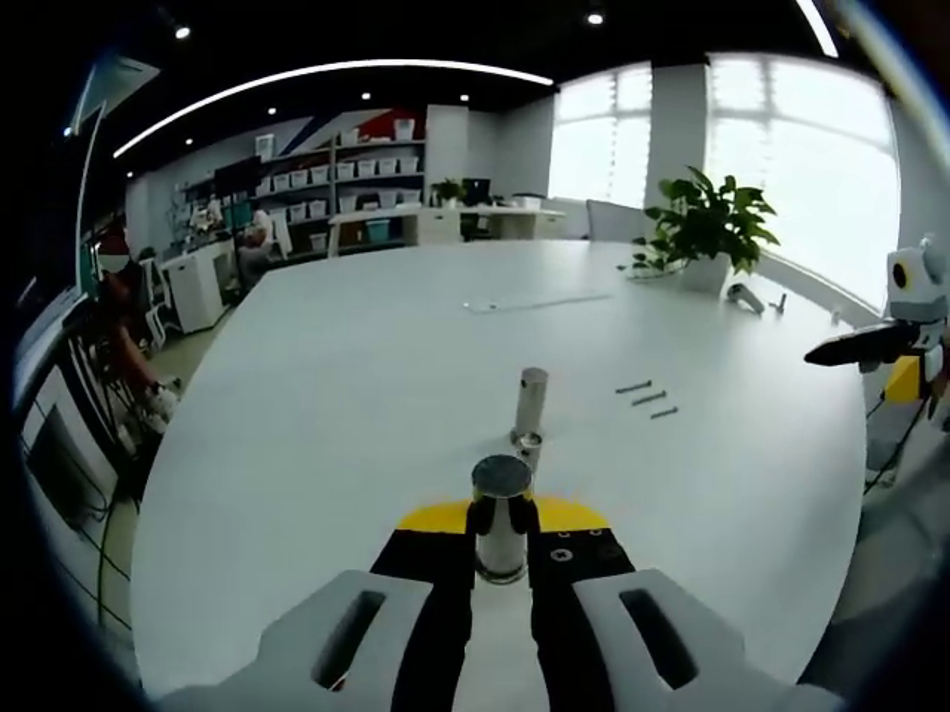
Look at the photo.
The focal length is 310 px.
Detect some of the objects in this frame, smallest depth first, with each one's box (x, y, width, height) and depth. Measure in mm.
- green potted plant: [632, 166, 147, 128], 656 mm
- gray office chair: [586, 200, 58, 43], 1328 mm
- white desk: [328, 205, 238, 53], 2594 mm
- green potted plant: [432, 178, 33, 30], 2919 mm
- white storage bin: [337, 162, 18, 19], 3808 mm
- white storage bin: [395, 119, 21, 22], 3810 mm
- white storage bin: [288, 203, 19, 19], 3873 mm
- white storage bin: [358, 159, 19, 19], 3903 mm
- white storage bin: [379, 157, 19, 18], 4024 mm
- white storage bin: [379, 190, 20, 19], 4299 mm
- blue bin: [365, 220, 25, 25], 4353 mm

